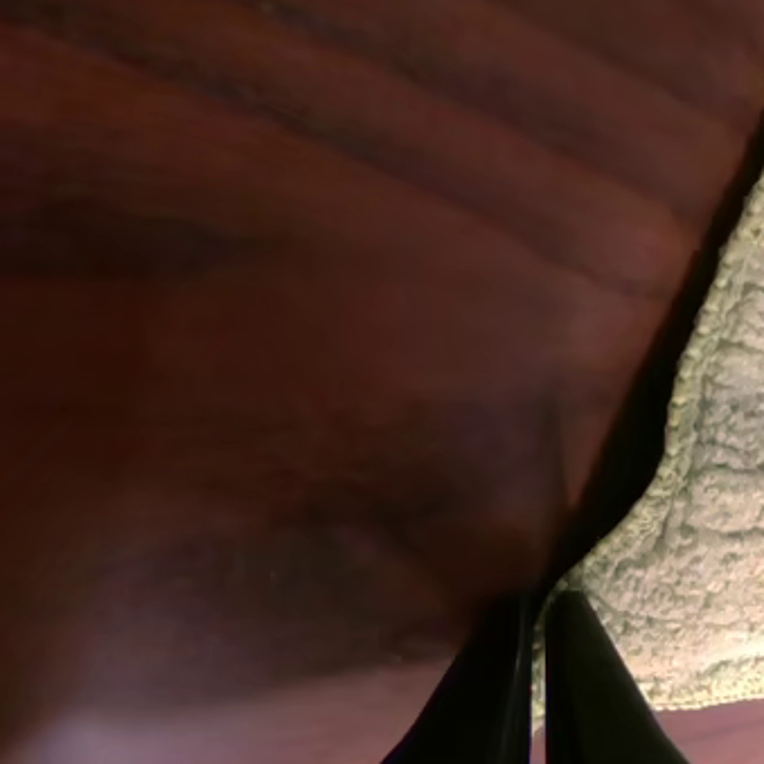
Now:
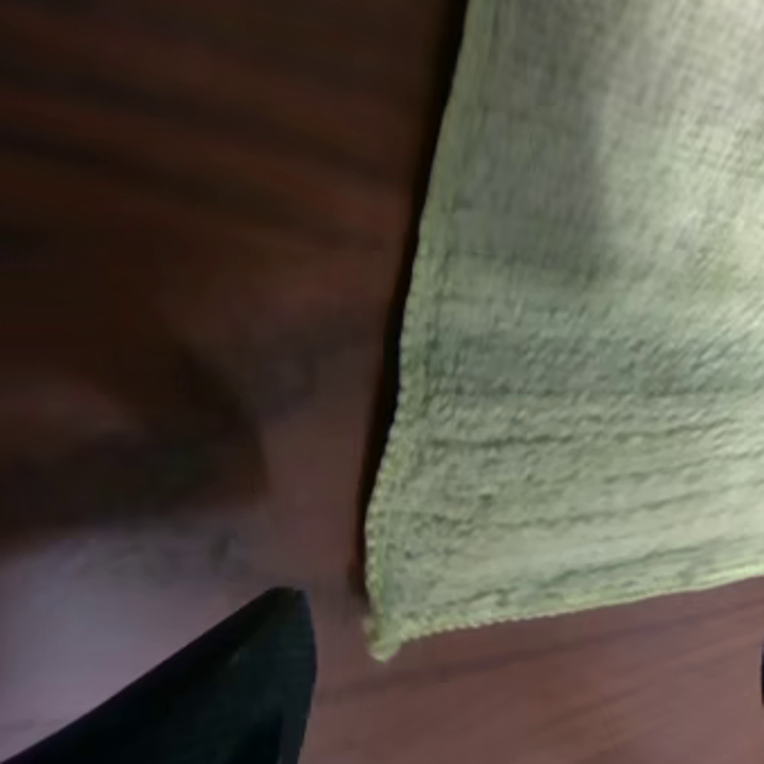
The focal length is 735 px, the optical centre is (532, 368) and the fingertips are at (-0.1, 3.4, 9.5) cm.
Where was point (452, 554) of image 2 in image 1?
[642, 647]
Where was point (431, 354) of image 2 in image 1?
[704, 417]
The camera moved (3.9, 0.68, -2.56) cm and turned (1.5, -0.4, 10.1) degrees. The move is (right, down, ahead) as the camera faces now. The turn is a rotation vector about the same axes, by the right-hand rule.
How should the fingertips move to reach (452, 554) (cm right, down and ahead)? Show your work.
In image 1: (642, 647)
Lens distortion: small
Corrected for the turn = (642, 647) rotated by (-1.5, 0.4, -10.1) degrees = (698, 645)
Parallax in x = 698 - 452 = 246 px
Pixels from centre = 698 - 532 = 166 px
Depth = (focal length * move right - pixels from centre * move ahead) / parallax = (735 * 3.9 - 166 * (-2.56)) / 246 = (2866.5 - (-424.96)) / 246 = 3291.46 / 246 = 13.4 cm
Right of the camera = (x - centre x) * depth / focal length = (452 - 532) * 13.4 / 735 = -1.5 cm
Down from the camera = (y - centre y) * depth / focal length = (554 - 368) * 13.4 / 735 = 3.4 cm
From the fingertips = (right, down, depth) - fingertips = (-1.5, 3.4, 13.4) - (-0.1, 3.4, 9.5) = (-1.4, 0.0, 3.9) cm
Would the fingertips close on that exact spot? no
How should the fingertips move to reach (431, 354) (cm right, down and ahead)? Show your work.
In image 1: (704, 417)
Lens distortion: small
Corrected for the turn = (704, 417) rotated by (-1.5, 0.4, -10.1) degrees = (717, 405)
Parallax in x = 717 - 431 = 286 px
Pixels from centre = 717 - 532 = 185 px
Depth = (focal length * move right - pixels from centre * move ahead) / parallax = (735 * 3.9 - 185 * (-2.56)) / 286 = (2866.5 - (-473.6)) / 286 = 3340.1 / 286 = 11.7 cm
Right of the camera = (x - centre x) * depth / focal length = (431 - 532) * 11.7 / 735 = -1.6 cm
Down from the camera = (y - centre y) * depth / focal length = (354 - 368) * 11.7 / 735 = -0.2 cm
From the fingertips = (right, down, depth) - fingertips = (-1.6, -0.2, 11.7) - (-0.1, 3.4, 9.5) = (-1.5, -3.6, 2.2) cm
Would the fingertips close on that exact spot? no
